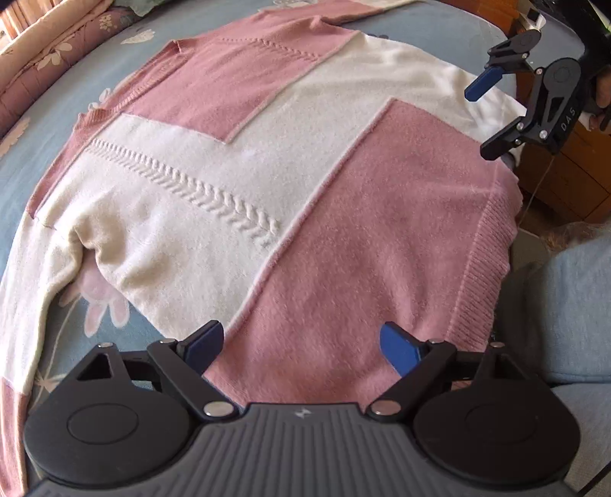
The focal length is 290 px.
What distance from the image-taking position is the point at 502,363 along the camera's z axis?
76 millimetres

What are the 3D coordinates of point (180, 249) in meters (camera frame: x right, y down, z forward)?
(-0.088, -0.007, 0.193)

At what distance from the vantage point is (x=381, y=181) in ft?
0.683

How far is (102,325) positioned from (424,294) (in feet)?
0.777

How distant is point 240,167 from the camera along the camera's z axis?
21.8cm

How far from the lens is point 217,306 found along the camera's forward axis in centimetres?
17.6

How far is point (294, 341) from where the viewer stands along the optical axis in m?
0.165

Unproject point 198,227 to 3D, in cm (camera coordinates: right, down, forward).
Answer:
(-7.7, -2.3, 19.9)

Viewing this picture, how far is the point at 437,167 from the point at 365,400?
190 mm

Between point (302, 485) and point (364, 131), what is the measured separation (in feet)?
0.816

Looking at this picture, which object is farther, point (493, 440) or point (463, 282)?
point (463, 282)

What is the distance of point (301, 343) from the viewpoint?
0.165 m

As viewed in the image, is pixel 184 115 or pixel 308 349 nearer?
pixel 308 349

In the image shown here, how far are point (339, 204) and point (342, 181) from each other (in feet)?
0.069

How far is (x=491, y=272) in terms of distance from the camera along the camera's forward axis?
180 millimetres

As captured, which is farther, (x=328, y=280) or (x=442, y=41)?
(x=442, y=41)

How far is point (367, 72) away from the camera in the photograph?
0.273 metres
